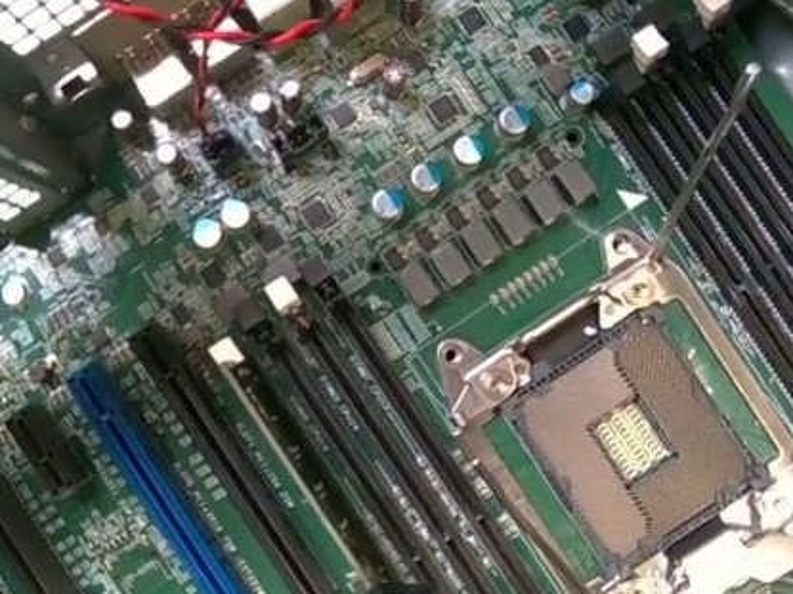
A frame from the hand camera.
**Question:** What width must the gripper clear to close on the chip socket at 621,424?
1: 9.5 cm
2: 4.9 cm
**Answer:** 2

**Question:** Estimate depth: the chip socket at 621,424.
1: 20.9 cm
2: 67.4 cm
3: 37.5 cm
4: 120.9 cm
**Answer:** 1

